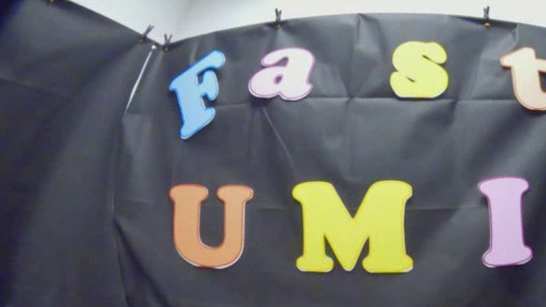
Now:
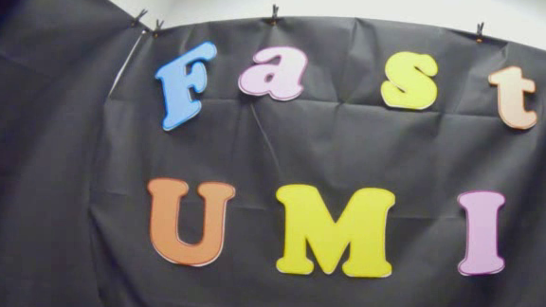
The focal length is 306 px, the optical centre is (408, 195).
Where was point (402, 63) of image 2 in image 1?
[409, 52]
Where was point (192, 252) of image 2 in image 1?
[214, 255]
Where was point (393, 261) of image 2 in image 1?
[414, 254]
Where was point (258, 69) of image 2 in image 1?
[267, 72]
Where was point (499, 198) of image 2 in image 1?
[522, 184]
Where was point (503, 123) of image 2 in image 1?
[521, 106]
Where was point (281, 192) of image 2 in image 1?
[297, 191]
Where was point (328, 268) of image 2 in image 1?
[348, 265]
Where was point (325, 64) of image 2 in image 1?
[332, 61]
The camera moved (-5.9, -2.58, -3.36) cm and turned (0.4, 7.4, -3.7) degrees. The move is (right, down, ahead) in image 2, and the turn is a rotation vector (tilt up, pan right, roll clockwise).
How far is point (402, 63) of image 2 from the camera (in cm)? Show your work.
In image 1: (409, 52)
Lens distortion: too large to triangulate
Depth by eye ≈ 98.9 cm
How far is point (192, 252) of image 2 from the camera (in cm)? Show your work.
In image 1: (214, 255)
Lens distortion: too large to triangulate
Depth by eye ≈ 74.9 cm
